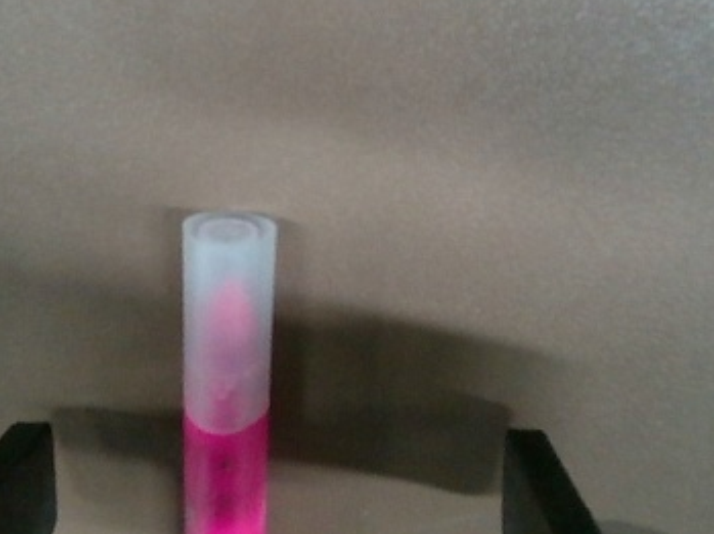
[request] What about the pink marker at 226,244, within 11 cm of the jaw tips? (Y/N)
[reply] Y
